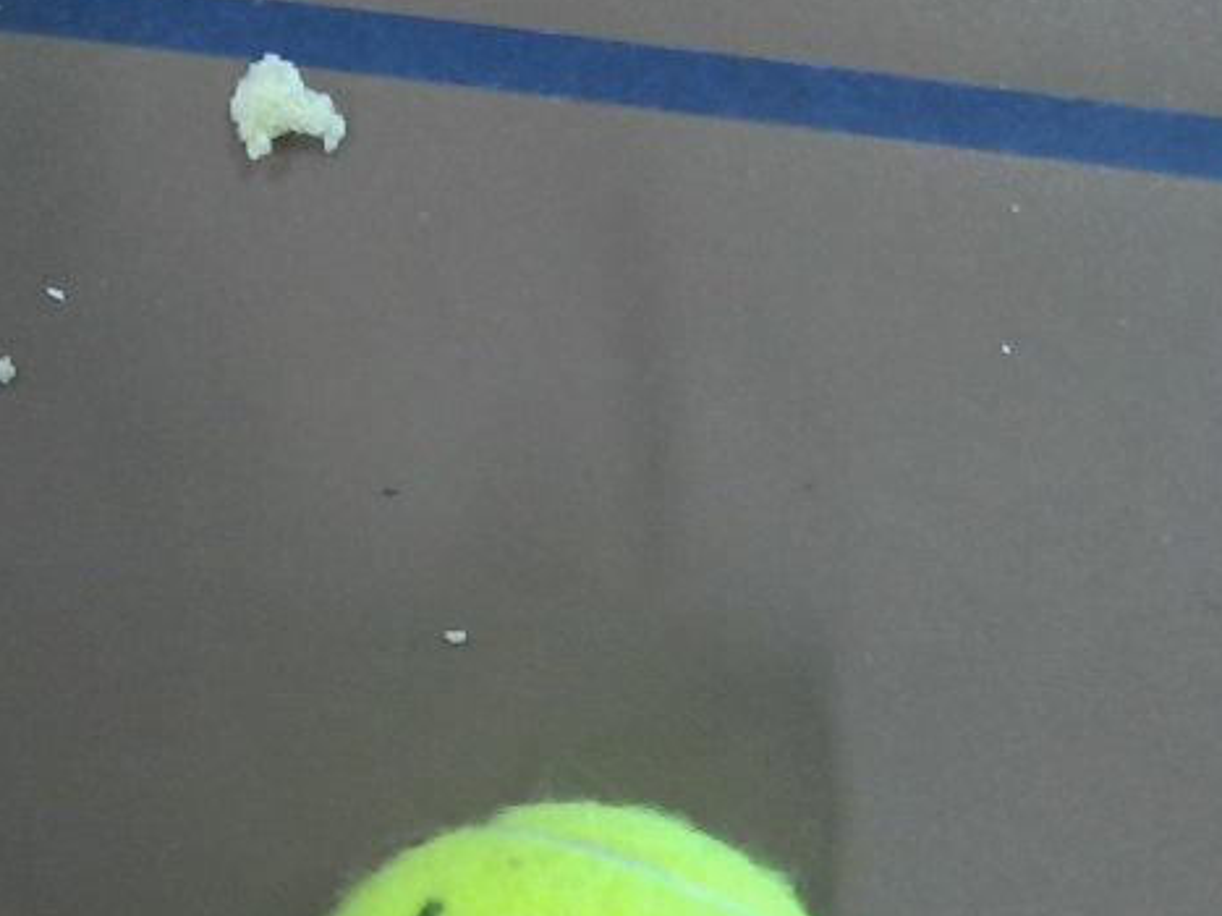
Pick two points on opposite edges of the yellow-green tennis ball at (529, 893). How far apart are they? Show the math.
Real size ≈ 5.7 cm
Edges: (349, 893), (794, 893)
Apparent size = 794 - 349 = 445 px
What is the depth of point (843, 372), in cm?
17.5
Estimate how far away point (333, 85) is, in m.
0.179
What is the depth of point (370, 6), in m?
0.181
